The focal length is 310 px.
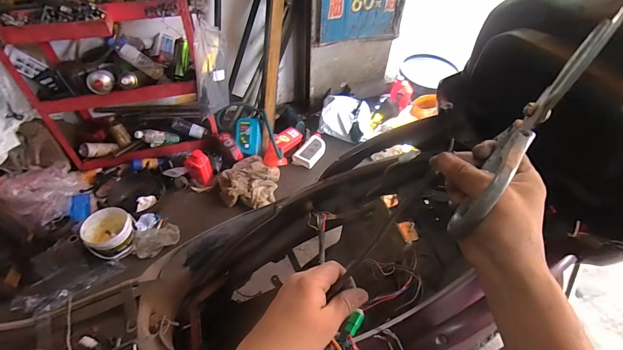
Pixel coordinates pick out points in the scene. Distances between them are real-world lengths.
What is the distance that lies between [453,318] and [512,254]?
0.231 meters

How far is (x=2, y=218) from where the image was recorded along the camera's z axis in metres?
1.117

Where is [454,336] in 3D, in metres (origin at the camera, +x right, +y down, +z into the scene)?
(0.192, 0.218, 0.414)

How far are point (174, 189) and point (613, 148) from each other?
1488 millimetres

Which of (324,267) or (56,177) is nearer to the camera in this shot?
(324,267)

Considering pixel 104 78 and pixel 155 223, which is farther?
pixel 155 223

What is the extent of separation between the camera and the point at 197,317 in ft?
2.044

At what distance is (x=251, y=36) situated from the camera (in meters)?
1.544

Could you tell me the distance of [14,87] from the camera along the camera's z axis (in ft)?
3.562

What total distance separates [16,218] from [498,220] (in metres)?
1.563

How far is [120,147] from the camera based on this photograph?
57.03 inches

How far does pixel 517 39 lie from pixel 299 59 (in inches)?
57.11

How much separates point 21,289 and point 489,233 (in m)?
1.578

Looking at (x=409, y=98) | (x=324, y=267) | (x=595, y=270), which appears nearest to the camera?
(x=324, y=267)

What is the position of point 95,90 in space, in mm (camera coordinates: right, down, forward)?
(-824, -323, 1173)

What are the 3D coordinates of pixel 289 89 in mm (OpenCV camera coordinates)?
(-135, -529, 1909)

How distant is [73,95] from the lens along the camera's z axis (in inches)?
46.19

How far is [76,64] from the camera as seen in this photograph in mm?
1307

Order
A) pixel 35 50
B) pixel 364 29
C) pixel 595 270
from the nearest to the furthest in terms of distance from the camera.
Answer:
pixel 35 50, pixel 595 270, pixel 364 29

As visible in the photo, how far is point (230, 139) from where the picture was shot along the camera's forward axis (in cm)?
145.0

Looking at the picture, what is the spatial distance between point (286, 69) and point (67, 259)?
54.71 inches

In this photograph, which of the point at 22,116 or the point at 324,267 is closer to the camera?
the point at 324,267

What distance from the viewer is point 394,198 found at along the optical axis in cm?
54.1
